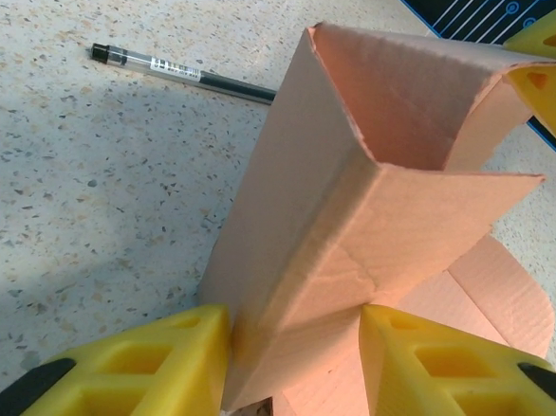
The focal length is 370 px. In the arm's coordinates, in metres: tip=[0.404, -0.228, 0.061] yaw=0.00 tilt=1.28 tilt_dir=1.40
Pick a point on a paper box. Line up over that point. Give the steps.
Paper box: at (365, 208)
Going straight down, the gripper lands at: (294, 323)
Offset right in the image ≈ -0.013 m (measured in the arm's xy plane; from this camera angle, the point appears right of the landing spot)
Offset up in the image ≈ 0.000 m
Image right, in the arm's axes = (cos(yaw), sin(yaw)) = (cos(0.00), sin(0.00)) = (1.000, 0.000)
Image up, in the arm's axes = (-sin(yaw), cos(yaw)) = (0.000, 1.000)
Move = offset right · image right + offset up · image up = -0.013 · (1.000, 0.000) + 0.000 · (0.000, 1.000) = (-0.013, 0.000) m
Target = tip + move = (0.404, -0.228) + (-0.013, 0.000) = (0.391, -0.228) m
Distance to move = √((-0.013)² + 0.000²) = 0.013 m
Lined up before moving (within 0.02 m)? 0.013 < 0.02, so yes
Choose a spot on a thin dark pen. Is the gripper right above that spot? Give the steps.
Thin dark pen: at (180, 68)
Going straight down, the gripper lands at: (294, 323)
Offset right in the image ≈ -0.050 m
Offset up in the image ≈ 0.138 m
Image right, in the arm's axes = (cos(yaw), sin(yaw)) = (cos(0.00), sin(0.00)) = (1.000, 0.000)
Image up, in the arm's axes = (-sin(yaw), cos(yaw)) = (0.000, 1.000)
Move = offset right · image right + offset up · image up = -0.050 · (1.000, 0.000) + 0.138 · (0.000, 1.000) = (-0.050, 0.138) m
Target = tip + move = (0.404, -0.228) + (-0.050, 0.138) = (0.354, -0.090) m
Distance to move = √((-0.050)² + 0.138²) = 0.147 m
Lined up (within 0.02 m)? 0.147 ≥ 0.02, so no
